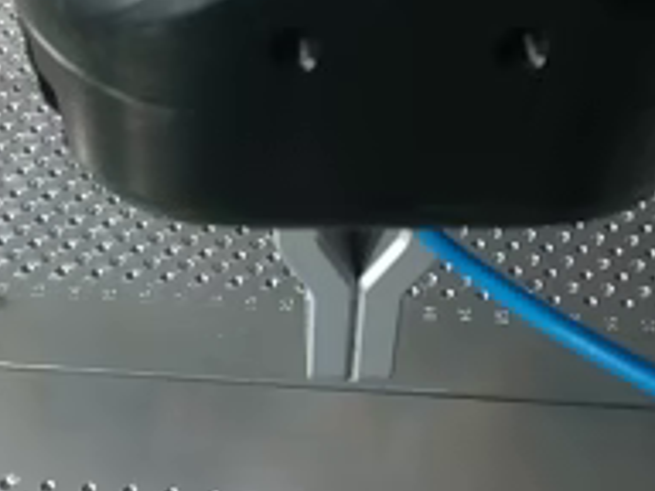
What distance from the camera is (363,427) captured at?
1.714ft

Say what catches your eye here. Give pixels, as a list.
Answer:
- blue cable [646, 369]

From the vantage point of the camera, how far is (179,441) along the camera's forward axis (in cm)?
51.0

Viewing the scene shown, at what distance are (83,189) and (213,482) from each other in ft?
0.732

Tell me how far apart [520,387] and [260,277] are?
0.156 m

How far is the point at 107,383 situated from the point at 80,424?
1.09 inches

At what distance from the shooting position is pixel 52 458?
499 mm

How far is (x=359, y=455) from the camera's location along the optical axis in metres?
0.511

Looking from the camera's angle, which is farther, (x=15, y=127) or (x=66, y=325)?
(x=15, y=127)

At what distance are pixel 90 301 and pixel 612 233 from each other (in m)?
0.309

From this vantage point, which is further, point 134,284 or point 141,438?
point 134,284

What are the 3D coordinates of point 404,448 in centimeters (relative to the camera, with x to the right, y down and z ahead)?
(3.8, 10.2, 51.6)

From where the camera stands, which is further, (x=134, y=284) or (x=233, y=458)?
(x=134, y=284)

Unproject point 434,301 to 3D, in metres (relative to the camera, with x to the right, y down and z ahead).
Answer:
(0.060, 0.032, 0.585)

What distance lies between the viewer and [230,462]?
50.3 cm

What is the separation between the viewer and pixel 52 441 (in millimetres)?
505

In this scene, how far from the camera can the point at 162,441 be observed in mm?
509

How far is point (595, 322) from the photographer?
1.905 ft
